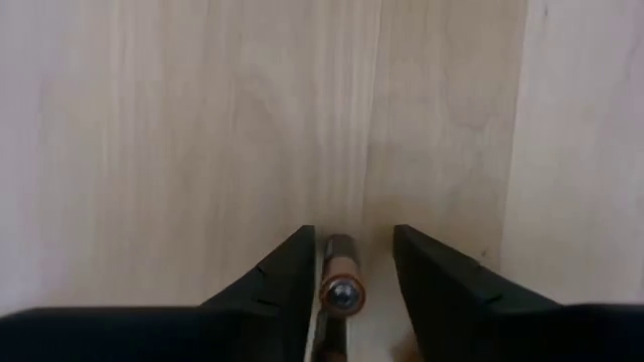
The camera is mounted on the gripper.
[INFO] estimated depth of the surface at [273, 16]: 10.7 cm
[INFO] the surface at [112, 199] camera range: 11.2 cm
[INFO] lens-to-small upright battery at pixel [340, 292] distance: 7.7 cm
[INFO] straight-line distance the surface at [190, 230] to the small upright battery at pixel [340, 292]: 6.1 cm
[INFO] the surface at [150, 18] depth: 10.9 cm
